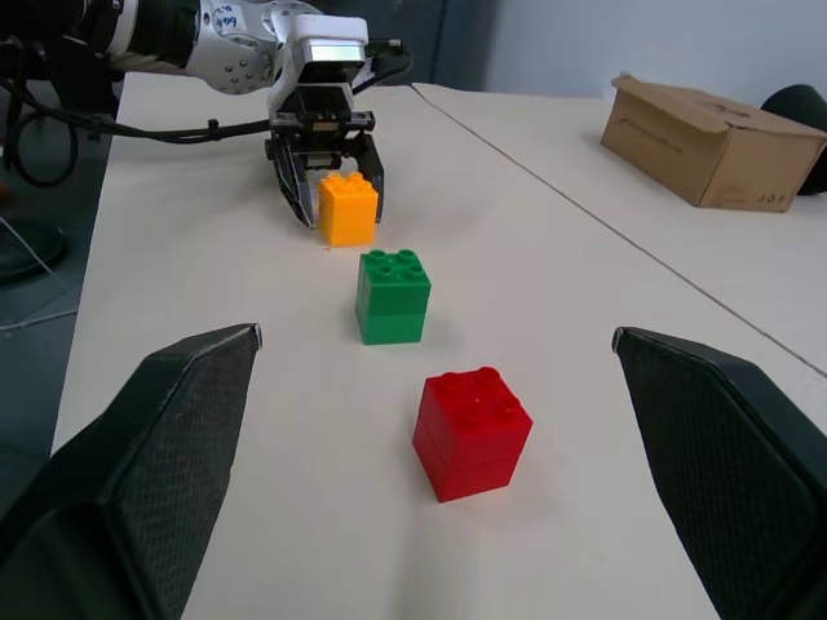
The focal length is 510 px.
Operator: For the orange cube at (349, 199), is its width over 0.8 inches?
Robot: Yep
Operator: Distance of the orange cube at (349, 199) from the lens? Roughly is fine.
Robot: About 13 inches
